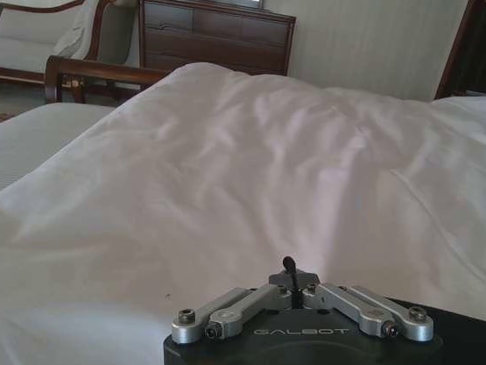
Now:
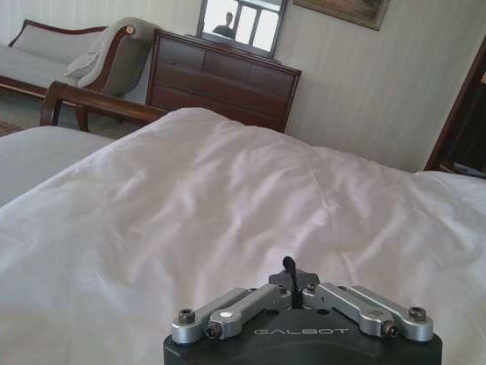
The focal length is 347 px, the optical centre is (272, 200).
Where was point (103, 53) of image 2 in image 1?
[89, 27]
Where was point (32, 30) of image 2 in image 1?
[10, 13]
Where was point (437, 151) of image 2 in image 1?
[444, 82]
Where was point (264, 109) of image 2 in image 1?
[261, 63]
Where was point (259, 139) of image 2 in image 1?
[272, 84]
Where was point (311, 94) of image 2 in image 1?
[307, 41]
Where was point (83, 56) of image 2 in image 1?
[68, 33]
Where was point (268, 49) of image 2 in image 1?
out of view
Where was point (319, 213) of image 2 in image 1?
[355, 139]
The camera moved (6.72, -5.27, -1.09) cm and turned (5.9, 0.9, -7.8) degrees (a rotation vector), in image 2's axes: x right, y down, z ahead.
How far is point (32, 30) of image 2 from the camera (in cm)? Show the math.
Same point in image 1: (10, 13)
Lens distortion: small
Corrected for the turn = (10, 13) rotated by (-5.9, -0.9, 7.8) degrees = (40, 23)
Parallax in x = 40 - 32 = 8 px, too small to triangulate
Depth by eye ≈ 285.1 cm
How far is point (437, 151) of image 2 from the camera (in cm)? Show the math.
Same point in image 1: (444, 82)
Lens distortion: small
Corrected for the turn = (444, 82) rotated by (-5.9, -0.9, 7.8) degrees = (445, 144)
Parallax in x = 445 - 437 = 8 px, too small to triangulate
Depth by eye ≈ 336.4 cm
